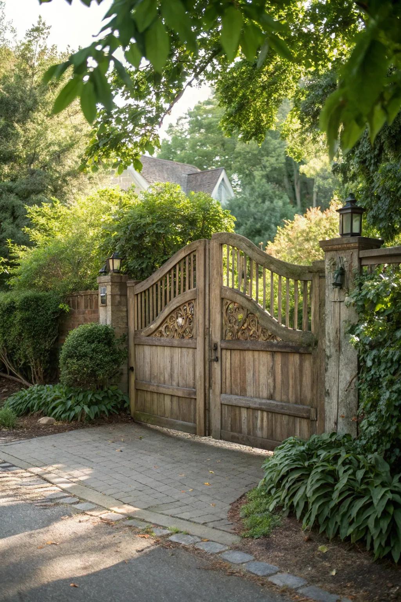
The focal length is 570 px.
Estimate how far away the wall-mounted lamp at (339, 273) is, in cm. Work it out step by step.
Endpoints: (340, 257), (336, 288)
Physical size ≈ 29.3 cm
Size in pixels = √((340 − 336)² + (288 − 257)²) = 31 px
Depth = focal length × physical size ÷ size in pixels = 570 × 29.3 ÷ 31 = 538.7 cm
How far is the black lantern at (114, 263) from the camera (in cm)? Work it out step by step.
Endpoints: (114, 252), (114, 272)
Physical size ≈ 32.1 cm
Size in pixels = 272 − 252 = 20 px
Depth = focal length × physical size ÷ size in pixels = 570 × 32.1 ÷ 20 = 914.9 cm
